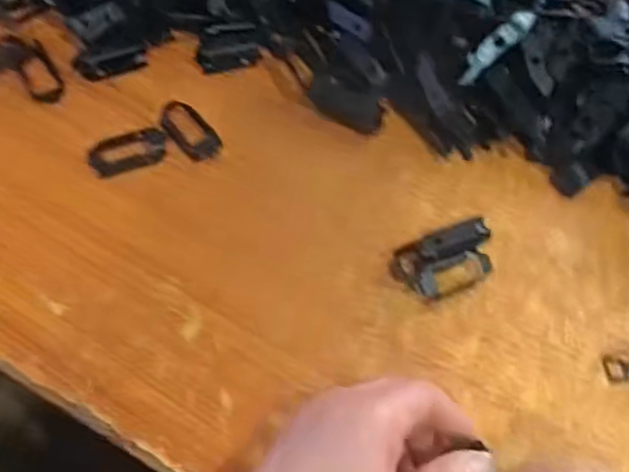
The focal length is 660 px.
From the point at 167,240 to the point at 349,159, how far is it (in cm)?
13.4

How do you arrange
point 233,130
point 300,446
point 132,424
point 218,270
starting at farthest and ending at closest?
point 233,130 → point 218,270 → point 132,424 → point 300,446

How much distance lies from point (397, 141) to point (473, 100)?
59 mm

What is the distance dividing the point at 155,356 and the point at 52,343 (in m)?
0.057

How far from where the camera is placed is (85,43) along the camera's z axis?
45.4 centimetres

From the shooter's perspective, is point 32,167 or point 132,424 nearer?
point 132,424

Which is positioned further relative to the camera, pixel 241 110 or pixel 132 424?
pixel 241 110

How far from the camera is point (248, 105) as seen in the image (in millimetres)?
460

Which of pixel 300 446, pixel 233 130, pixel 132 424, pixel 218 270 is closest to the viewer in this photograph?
pixel 300 446

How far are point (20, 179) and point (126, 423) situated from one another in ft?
0.563

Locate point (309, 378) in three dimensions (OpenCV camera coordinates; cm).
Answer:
(-0.3, 8.2, 38.0)

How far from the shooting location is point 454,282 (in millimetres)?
404

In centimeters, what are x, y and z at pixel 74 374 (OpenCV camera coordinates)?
(-13.2, 7.6, 36.5)

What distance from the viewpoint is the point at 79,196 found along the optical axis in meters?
0.414

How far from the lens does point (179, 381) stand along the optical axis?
0.370m

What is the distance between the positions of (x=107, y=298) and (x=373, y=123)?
211 mm

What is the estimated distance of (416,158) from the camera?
1.483 feet

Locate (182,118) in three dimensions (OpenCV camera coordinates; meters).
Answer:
(-0.089, -0.079, 0.445)

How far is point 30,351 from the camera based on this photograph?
36.8 centimetres

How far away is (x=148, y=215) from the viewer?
41.2cm

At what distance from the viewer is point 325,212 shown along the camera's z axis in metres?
0.430

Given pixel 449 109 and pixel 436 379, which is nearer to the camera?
pixel 436 379

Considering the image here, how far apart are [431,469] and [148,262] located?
7.98 inches
